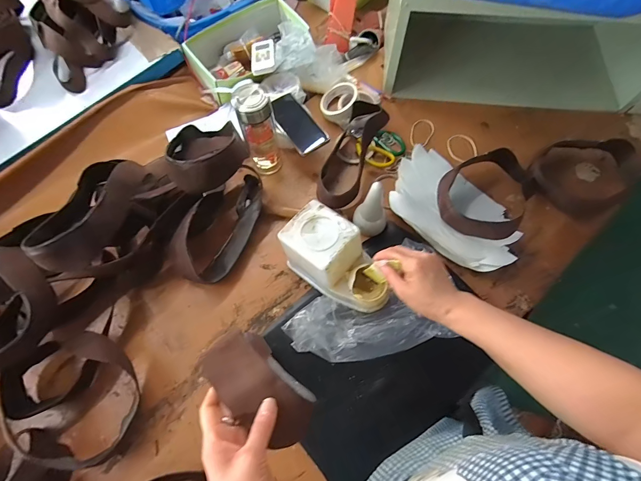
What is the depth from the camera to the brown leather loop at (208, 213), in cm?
66.8
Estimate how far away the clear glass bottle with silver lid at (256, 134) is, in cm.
68.1
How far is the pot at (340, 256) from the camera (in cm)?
61.9
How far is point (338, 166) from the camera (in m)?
0.701
